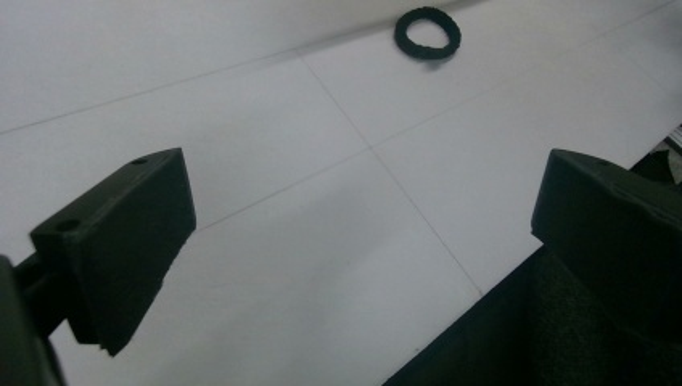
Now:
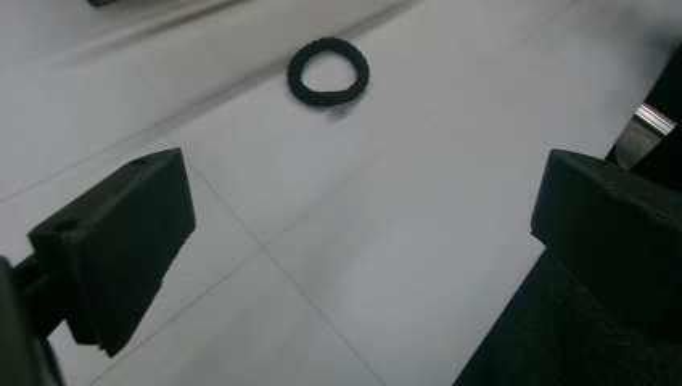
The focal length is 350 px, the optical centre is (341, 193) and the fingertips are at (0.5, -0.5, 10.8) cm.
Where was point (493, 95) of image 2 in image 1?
[562, 76]
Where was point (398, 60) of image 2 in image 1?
[484, 34]
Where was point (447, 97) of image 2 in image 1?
[523, 70]
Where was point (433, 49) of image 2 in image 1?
[515, 31]
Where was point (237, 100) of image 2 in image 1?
[355, 42]
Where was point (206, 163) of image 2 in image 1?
[330, 82]
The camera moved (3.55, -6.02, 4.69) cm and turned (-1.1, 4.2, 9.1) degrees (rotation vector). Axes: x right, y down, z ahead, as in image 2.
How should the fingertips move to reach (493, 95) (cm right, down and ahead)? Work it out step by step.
Same point in image 1: (562, 76)
Lens distortion: small
Without the rotation = (562, 76) rotated by (1.1, -4.2, -9.1) degrees = (508, 43)
Shift in y = 43 - 95 = -52 px
Pixels from centre = 43 - 193 = -150 px
Depth = (focal length * move down - pixels from centre * move ahead) / shift = (350 * (-6.02) - (-150) * 4.69) / (-52) = (-2107 - (-703.5)) / (-52) = -1403.5 / (-52) = 27.0 cm
Right of the camera = (x - centre x) * depth / focal length = (493 - 341) * 27.0 / 350 = 11.7 cm
Down from the camera = (y - centre y) * depth / focal length = (95 - 193) * 27.0 / 350 = -7.6 cm
Offset = (right, down, depth) - fingertips = (11.7, -7.6, 27.0) - (0.5, -0.5, 10.8) = (11.2, -7.1, 16.2) cm
Between the fingers? no
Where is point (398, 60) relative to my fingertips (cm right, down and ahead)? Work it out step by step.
Same point in image 1: (484, 34)
Lens distortion: small
Without the rotation = (484, 34) rotated by (1.1, -4.2, -9.1) degrees = (429, 11)
Shift in y = 11 - 60 = -49 px
Pixels from centre = 11 - 193 = -182 px
Depth = (focal length * move down - pixels from centre * move ahead) / shift = (350 * (-6.02) - (-182) * 4.69) / (-49) = (-2107 - (-853.58)) / (-49) = -1253.42 / (-49) = 25.6 cm
Right of the camera = (x - centre x) * depth / focal length = (398 - 341) * 25.6 / 350 = 4.2 cm
Down from the camera = (y - centre y) * depth / focal length = (60 - 193) * 25.6 / 350 = -9.7 cm
Offset = (right, down, depth) - fingertips = (4.2, -9.7, 25.6) - (0.5, -0.5, 10.8) = (3.7, -9.2, 14.8) cm
Between the fingers? no
